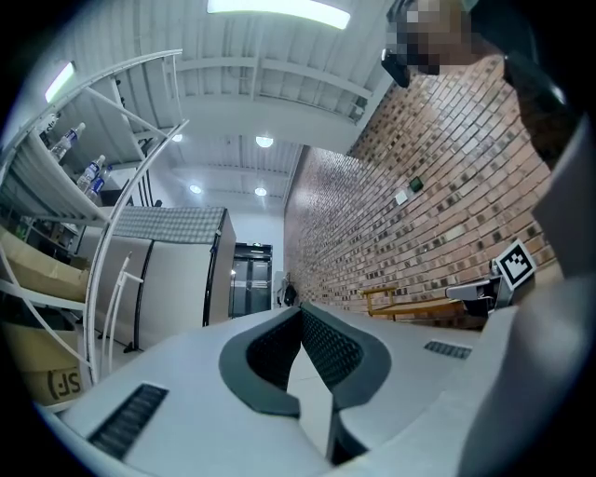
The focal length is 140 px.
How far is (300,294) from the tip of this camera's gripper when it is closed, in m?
3.458

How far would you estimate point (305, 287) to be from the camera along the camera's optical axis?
116.62 inches

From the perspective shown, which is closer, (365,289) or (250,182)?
(365,289)

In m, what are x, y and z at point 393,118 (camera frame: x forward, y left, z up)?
(0.915, -0.861, 1.070)

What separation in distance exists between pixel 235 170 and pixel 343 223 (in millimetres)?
5535

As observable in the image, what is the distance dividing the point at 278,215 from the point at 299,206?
3.177m

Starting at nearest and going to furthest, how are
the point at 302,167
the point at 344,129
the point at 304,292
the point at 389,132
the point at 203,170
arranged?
the point at 389,132 < the point at 344,129 < the point at 304,292 < the point at 302,167 < the point at 203,170

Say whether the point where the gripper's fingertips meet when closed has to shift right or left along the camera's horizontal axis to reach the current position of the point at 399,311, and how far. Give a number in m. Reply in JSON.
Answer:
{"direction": "right", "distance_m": 0.462}

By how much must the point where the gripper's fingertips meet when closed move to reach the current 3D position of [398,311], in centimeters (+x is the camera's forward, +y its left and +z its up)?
(42.5, -45.8, -30.5)

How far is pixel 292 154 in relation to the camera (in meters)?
5.061

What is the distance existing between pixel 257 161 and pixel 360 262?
18.601 ft

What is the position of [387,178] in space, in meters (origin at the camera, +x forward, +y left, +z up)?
(1.065, -0.777, 0.503)

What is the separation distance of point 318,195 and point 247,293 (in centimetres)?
488.1

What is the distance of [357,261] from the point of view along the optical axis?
4.692 ft

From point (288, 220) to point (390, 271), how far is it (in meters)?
5.115

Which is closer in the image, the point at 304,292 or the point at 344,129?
the point at 344,129

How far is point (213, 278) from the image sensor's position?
1.281m

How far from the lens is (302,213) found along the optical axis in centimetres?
374.7

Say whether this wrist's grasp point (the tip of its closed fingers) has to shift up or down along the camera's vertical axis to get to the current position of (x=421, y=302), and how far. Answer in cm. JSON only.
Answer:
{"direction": "down", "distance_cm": 33.8}

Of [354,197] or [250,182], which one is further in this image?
[250,182]

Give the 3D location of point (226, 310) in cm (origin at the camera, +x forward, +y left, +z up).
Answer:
(172.6, 102.4, -106.5)

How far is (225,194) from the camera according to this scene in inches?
266.59

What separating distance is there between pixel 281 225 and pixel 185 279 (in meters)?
5.867

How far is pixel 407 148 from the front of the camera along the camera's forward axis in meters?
0.839

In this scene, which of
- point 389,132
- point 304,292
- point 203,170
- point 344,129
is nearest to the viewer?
point 389,132

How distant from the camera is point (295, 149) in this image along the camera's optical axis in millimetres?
4860

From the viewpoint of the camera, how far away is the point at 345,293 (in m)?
1.550
